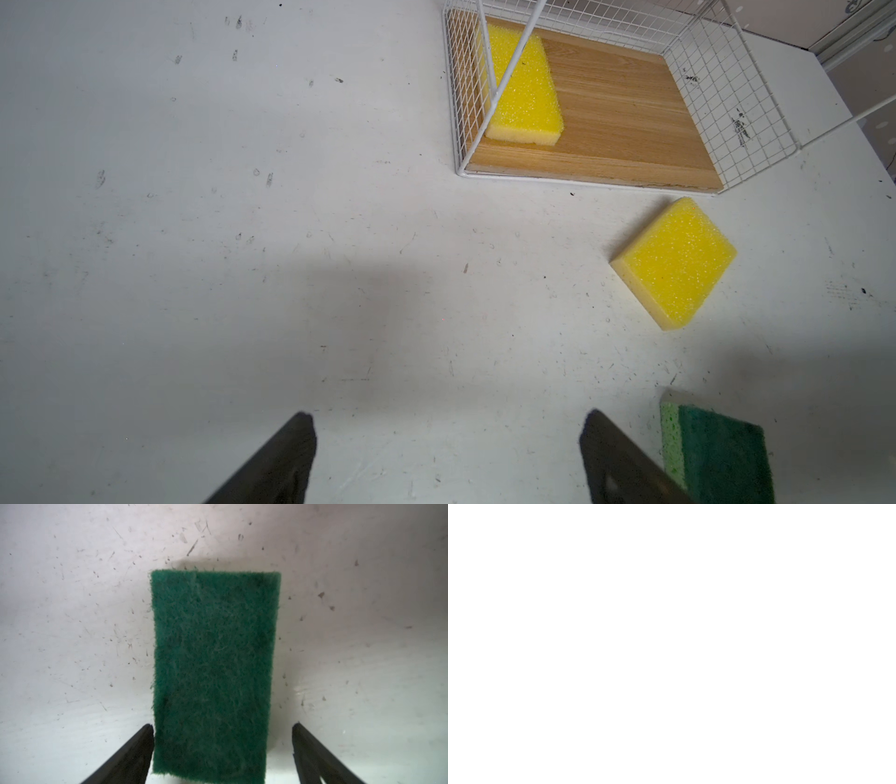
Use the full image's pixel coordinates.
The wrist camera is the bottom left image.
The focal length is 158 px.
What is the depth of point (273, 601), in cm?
8.1
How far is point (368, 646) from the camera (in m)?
0.10
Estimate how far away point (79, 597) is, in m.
0.11
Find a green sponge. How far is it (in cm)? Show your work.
Pixel: (213, 668)
Opposite edges: (154, 676), (271, 678)
Apparent size = √((271 − 154)² + (678 − 676)²) = 117 px
Physical size ≈ 6.6 cm
Distance = focal length × physical size / apparent size = 158 × 6.6 / 117 = 8.9 cm
